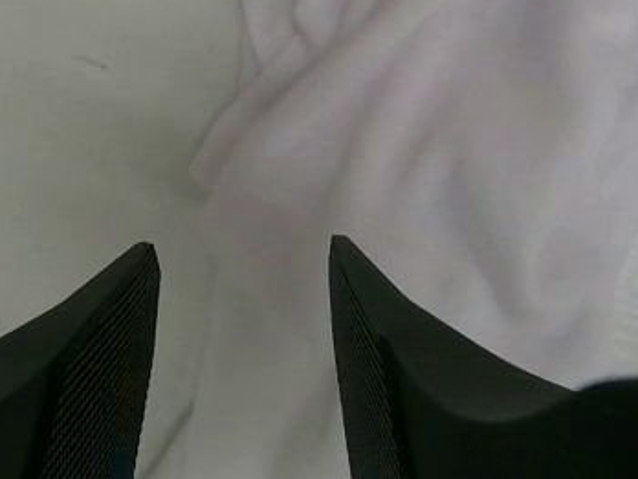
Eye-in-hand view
What advance is still needed to bring the fingertips level with the white cloth near column 464, row 96? Tell me briefly. Still 4.0 centimetres.
How far must the arm move sideways so the gripper is aligned with the white cloth near column 464, row 96? Tell me briefly. Roughly 5.2 centimetres right for the white cloth near column 464, row 96.
